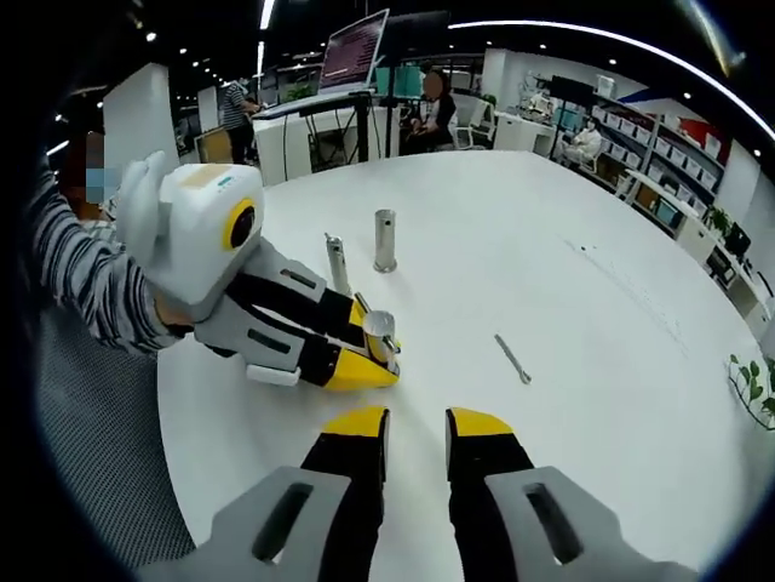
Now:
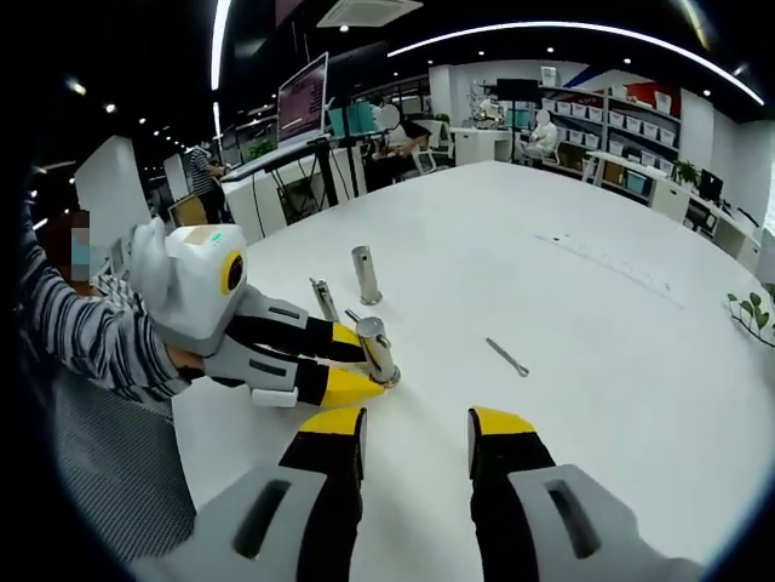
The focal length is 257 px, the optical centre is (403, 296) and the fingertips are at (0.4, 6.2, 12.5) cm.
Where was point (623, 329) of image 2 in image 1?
[628, 358]
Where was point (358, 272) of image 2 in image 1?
[377, 236]
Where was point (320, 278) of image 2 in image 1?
[336, 235]
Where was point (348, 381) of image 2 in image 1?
[359, 368]
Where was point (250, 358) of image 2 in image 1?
[250, 326]
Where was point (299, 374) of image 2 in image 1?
[305, 352]
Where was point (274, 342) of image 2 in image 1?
[281, 310]
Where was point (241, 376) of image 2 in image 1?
[237, 347]
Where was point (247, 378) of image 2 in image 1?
[244, 351]
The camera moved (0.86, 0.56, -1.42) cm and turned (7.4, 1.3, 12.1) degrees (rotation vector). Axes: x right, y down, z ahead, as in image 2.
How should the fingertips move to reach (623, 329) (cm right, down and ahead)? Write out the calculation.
Same point in image 1: (628, 358)
Lens distortion: too large to triangulate
Depth ≈ 21.0 cm
Right of the camera ≈ 24.9 cm
Down from the camera ≈ 3.7 cm
Offset = (right, down, depth) - fingertips = (24.9, 3.7, 21.0) - (0.4, 6.2, 12.5) = (24.5, -2.5, 8.5) cm
Is that point where the fingertips would close? no
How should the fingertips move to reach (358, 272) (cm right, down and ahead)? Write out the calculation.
Same point in image 1: (377, 236)
Lens distortion: small
Without the rotation = (377, 236) rotated by (-7.4, -1.3, -12.1) degrees = (363, 277)
Shift in x = 363 - 358 = 5 px, too small to triangulate
Depth ≈ 26.8 cm
Right of the camera = (x - centre x) · depth / focal length = (358 - 403) · 26.8 / 257 = -4.7 cm
Down from the camera = (y - centre y) · depth / focal length = (272 - 296) · 26.8 / 257 = -2.5 cm
Offset = (right, down, depth) - fingertips = (-4.7, -2.5, 26.8) - (0.4, 6.2, 12.5) = (-5.1, -8.7, 14.3) cm
Is that point where the fingertips would close? no
